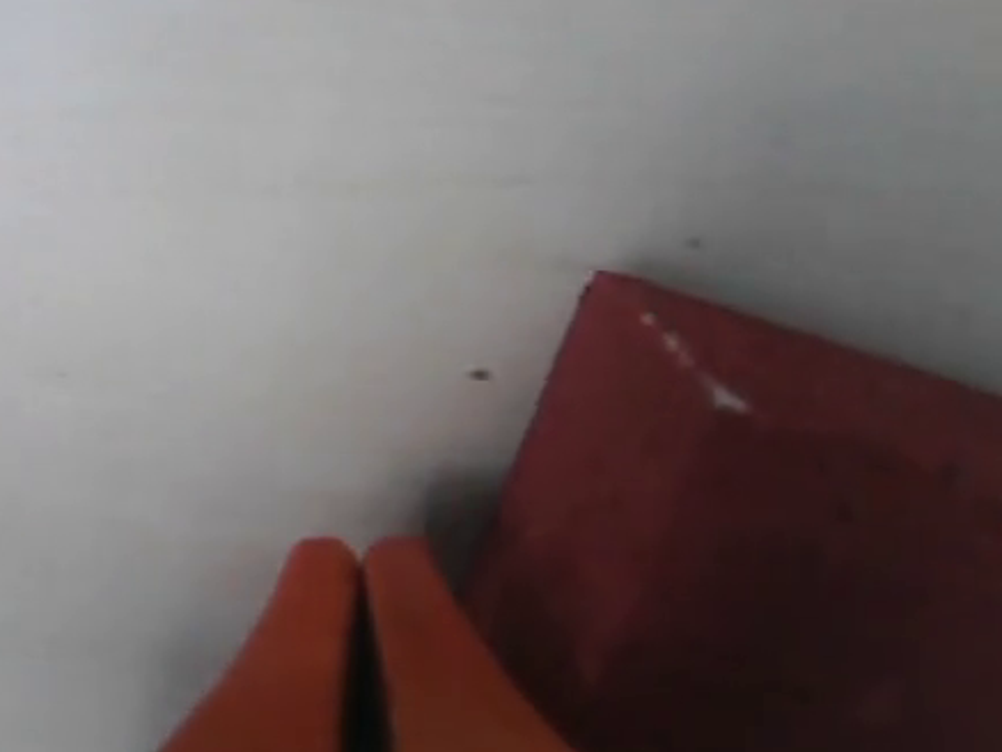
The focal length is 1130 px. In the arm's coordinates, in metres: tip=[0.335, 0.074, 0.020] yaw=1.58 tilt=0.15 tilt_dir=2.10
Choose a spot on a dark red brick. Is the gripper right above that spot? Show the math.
Dark red brick: at (787, 590)
Going straight down, the gripper lands at: (333, 516)
Gap right in the image ~ 0.034 m
Gap up in the image ~ 0.015 m, after correcting for the viewing angle (in raw pixels, the point is below the landing spot)
Image right, in the arm's axes = (cos(yaw), sin(yaw)) = (cos(1.58), sin(1.58)) = (-0.009, 1.000)
Image up, in the arm's axes = (-sin(yaw), cos(yaw)) = (-1.000, -0.009)
Move = gap right * image right + gap up * image up = 0.034 * (-0.009, 1.000) + 0.015 * (-1.000, -0.009) = (-0.015, 0.034) m
Goal = tip + move = (0.335, 0.074) + (-0.015, 0.034) = (0.320, 0.108) m
Distance to move = sqrt((-0.015)**2 + 0.034**2) = 0.037 m
Lined up (within 0.02 m)? 0.037 >= 0.02, so no
